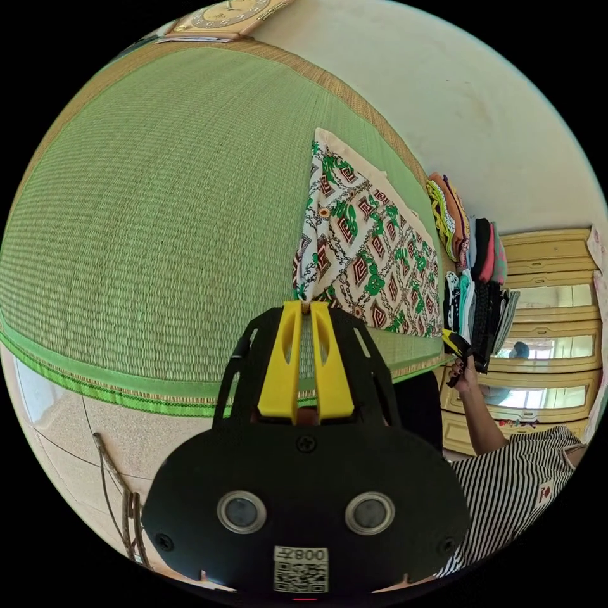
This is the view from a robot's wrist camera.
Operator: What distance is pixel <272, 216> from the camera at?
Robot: 19.3 centimeters
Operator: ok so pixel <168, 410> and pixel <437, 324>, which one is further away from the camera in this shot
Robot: Pixel <437, 324>
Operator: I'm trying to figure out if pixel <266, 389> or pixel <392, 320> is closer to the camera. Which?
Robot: Pixel <266, 389>
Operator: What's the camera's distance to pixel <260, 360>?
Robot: 8.0 centimeters
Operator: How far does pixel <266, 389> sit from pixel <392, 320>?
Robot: 30.5 centimeters
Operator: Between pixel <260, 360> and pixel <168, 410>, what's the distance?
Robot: 13.1 centimeters
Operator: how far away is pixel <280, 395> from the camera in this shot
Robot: 6.7 centimeters
